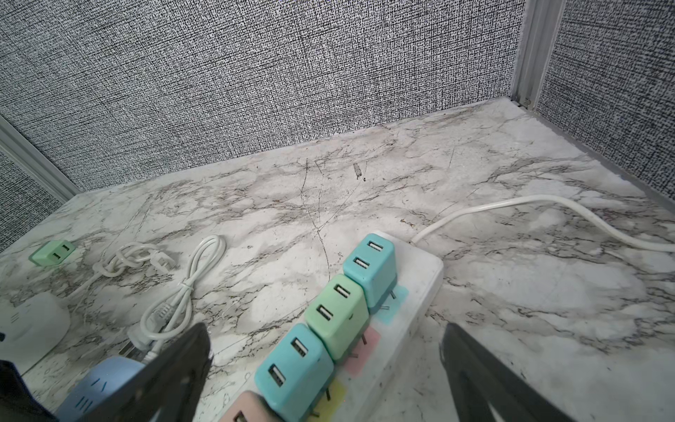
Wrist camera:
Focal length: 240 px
Which way must you shift to be aligned with the long white power strip at (364, 374): left or right? right
please estimate depth for the long white power strip at (364, 374)
Answer in mm. A rough figure will do. Don't use digits. one hundred sixty-eight millimetres
In the wrist image, what vertical offset does the long white power strip at (364, 374) have from the end effector's pointing axis? Answer in mm. A rough figure will do. Don't use digits. down by eighty-eight millimetres
